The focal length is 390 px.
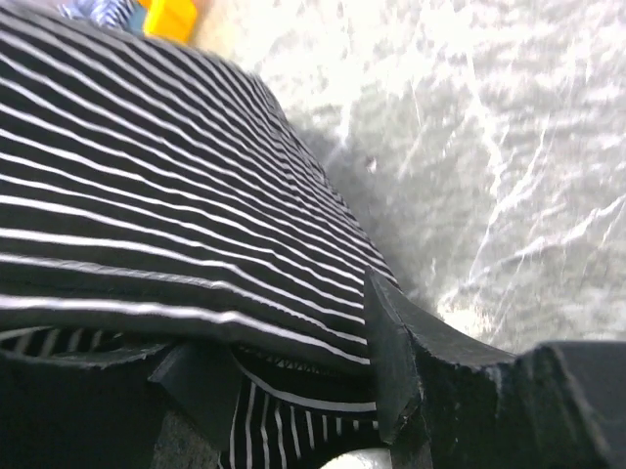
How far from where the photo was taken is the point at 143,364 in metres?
0.064

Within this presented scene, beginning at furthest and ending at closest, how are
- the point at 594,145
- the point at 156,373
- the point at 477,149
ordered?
the point at 477,149
the point at 594,145
the point at 156,373

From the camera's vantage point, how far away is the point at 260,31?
18.06 inches

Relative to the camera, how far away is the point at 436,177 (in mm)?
284

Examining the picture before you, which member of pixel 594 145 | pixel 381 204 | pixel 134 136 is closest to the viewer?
pixel 134 136

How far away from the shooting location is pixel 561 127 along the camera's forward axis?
25.0 centimetres

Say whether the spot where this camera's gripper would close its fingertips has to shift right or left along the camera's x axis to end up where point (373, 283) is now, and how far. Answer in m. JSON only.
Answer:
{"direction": "right", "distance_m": 0.023}

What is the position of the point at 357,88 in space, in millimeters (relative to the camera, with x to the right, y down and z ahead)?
(34, -132, 351)

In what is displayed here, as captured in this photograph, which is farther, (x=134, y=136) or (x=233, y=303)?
(x=134, y=136)

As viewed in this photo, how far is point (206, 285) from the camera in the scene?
10.8 cm

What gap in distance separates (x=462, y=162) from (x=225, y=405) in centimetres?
23.5

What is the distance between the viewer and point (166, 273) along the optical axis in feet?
0.338

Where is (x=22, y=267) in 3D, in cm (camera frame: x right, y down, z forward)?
(-6.6, 0.8, 8.4)

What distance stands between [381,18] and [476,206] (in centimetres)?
21.8

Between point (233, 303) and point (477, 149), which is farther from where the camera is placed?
point (477, 149)

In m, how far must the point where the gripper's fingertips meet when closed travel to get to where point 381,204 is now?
0.165

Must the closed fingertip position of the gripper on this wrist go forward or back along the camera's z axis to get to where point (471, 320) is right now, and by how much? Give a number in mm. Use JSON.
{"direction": "forward", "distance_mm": 91}

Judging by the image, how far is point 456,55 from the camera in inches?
12.15

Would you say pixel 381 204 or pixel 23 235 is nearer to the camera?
pixel 23 235

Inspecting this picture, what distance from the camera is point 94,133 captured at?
0.125 m

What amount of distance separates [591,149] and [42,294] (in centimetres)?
28.4

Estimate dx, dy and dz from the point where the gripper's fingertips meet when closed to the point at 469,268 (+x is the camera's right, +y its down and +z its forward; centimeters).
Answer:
(10.3, 0.5, 10.2)

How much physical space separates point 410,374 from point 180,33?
1.912 feet

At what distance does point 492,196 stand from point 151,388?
248mm

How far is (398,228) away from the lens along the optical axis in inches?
11.26

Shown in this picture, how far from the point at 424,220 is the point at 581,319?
112 mm

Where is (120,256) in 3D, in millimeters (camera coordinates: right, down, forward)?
(-52, 6, 99)
